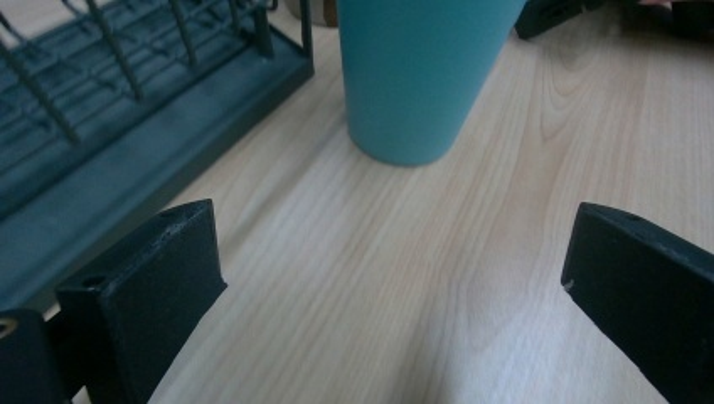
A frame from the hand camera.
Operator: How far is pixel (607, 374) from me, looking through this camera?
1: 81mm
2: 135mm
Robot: 2: 135mm
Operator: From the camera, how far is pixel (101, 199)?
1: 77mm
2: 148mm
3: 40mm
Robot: 2: 148mm
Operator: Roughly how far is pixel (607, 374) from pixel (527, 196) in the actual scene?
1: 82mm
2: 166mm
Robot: 1: 82mm
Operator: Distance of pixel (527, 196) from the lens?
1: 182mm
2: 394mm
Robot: 1: 182mm
